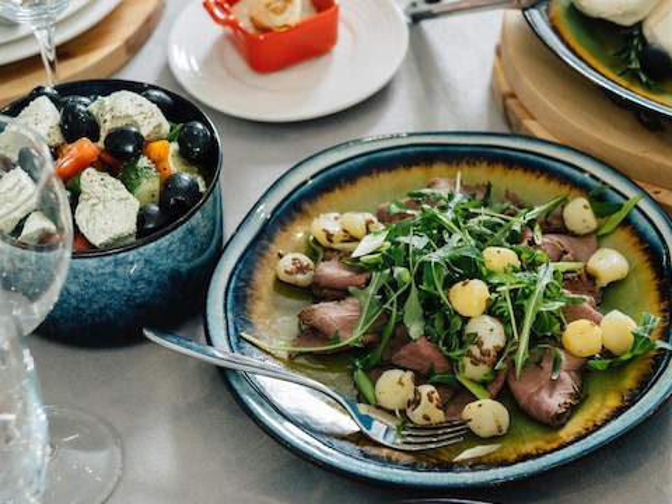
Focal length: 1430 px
<question>Along its longest axis, how long is the fork handle near column 238, row 363? Answer in a sentence.</question>
<answer>Physically, the fork handle near column 238, row 363 is about 11.4cm in length.</answer>
<question>Would you mind estimating how wide the feta cheese cube near column 105, row 210 is? Answer in a sentence.</question>
<answer>The width of the feta cheese cube near column 105, row 210 is 4.4cm.</answer>
<question>What's the distance from my viewpoint to the fork handle near column 238, row 363? Answer in a sentence.</question>
<answer>The camera depth at the fork handle near column 238, row 363 is 74.9cm.</answer>
